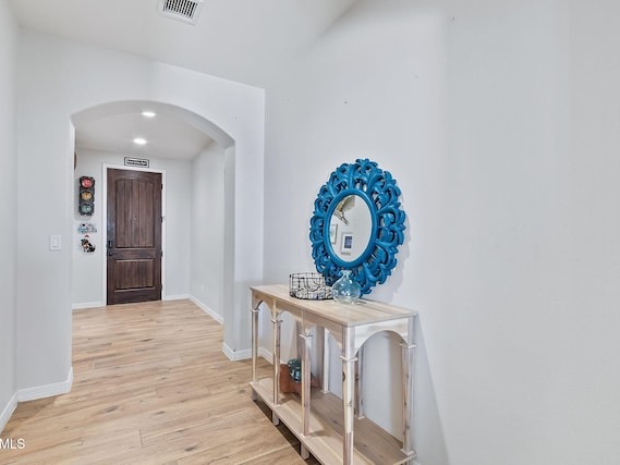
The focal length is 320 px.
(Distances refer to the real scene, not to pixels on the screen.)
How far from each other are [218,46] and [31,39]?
1326 millimetres

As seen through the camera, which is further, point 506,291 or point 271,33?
point 271,33

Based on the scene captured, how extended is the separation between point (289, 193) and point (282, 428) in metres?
1.76

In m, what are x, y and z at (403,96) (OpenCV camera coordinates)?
(0.50, -0.73, 1.76)

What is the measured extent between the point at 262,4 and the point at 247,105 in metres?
1.14

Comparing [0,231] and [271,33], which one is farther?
[271,33]

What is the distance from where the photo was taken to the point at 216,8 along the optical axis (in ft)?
6.91

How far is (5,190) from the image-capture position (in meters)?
1.97

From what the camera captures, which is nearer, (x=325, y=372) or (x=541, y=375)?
(x=541, y=375)

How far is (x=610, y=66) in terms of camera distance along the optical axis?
105 cm

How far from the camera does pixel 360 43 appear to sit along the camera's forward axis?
2.08 metres

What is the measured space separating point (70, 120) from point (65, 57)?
47 centimetres

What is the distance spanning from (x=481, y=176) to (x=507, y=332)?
64 centimetres

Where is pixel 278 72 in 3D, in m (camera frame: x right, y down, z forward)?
(-0.29, -1.45, 2.91)

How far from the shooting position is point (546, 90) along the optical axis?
1.19 m

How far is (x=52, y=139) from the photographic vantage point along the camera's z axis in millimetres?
2334

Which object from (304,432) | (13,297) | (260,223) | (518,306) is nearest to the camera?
(518,306)

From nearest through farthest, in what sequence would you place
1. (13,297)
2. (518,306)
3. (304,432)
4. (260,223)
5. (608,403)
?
(608,403), (518,306), (304,432), (13,297), (260,223)

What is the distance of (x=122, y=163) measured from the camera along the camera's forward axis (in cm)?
536

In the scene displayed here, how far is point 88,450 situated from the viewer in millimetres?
1781

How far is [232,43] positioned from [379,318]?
2296 mm

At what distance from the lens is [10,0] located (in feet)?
6.43

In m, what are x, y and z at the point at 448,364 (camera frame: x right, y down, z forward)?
(0.63, 0.60, 1.51)
